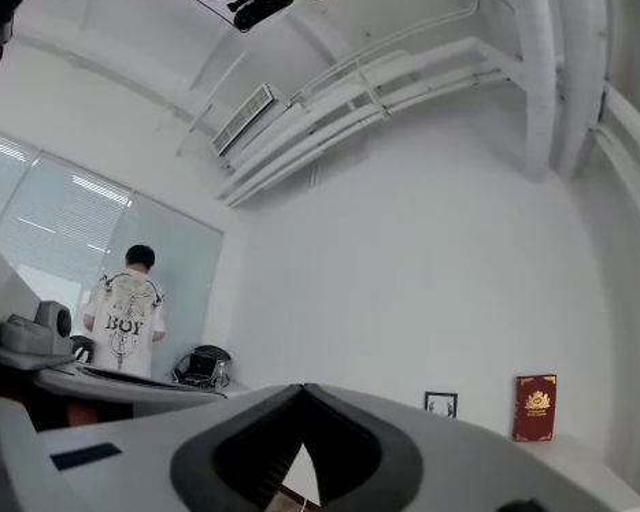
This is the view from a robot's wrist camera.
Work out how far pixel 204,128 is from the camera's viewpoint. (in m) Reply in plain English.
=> Along the camera's viewing axis, pixel 204,128 is 2.219 m out.
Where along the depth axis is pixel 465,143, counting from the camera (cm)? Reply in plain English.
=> In this image, the depth of pixel 465,143 is roughly 117.2 cm.
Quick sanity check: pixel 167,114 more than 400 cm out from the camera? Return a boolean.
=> False
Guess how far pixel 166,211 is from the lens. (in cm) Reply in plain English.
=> The estimated depth of pixel 166,211 from the camera is 183.1 cm.
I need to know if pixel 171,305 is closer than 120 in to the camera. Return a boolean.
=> True
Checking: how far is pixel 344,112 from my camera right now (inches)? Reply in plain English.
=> Pixel 344,112 lies at roughly 62.2 in from the camera.
